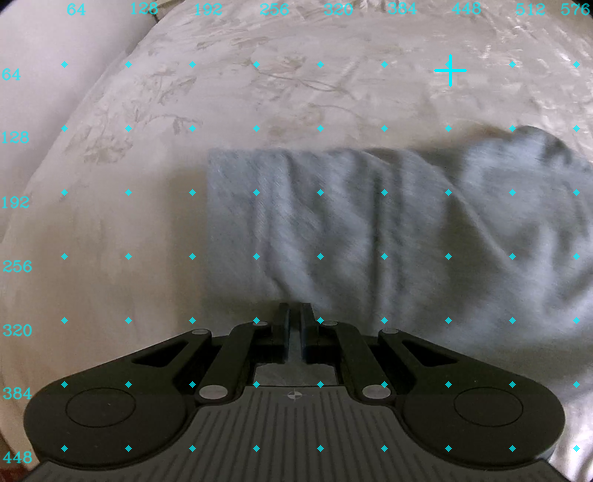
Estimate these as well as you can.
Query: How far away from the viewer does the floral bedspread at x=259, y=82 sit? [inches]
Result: 10 in
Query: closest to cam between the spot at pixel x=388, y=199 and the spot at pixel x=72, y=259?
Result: the spot at pixel x=388, y=199
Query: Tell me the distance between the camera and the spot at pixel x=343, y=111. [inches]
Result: 9 in
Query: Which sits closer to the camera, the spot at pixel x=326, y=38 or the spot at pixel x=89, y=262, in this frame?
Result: the spot at pixel x=89, y=262
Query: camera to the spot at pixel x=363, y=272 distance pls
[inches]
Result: 6 in
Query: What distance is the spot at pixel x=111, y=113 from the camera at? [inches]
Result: 11 in
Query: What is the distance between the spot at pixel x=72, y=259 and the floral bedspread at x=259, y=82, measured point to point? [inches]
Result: 11 in
